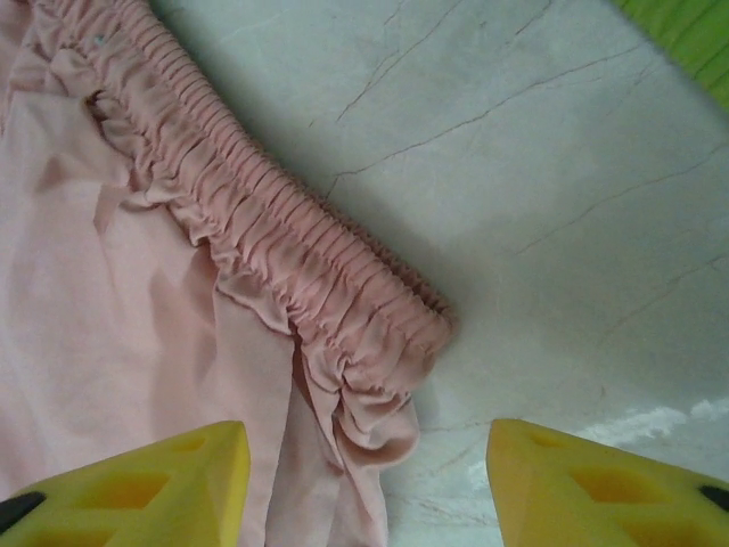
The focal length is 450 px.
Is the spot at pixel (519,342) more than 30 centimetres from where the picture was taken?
nope
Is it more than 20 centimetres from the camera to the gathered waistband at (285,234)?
nope
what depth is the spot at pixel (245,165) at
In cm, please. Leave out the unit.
13
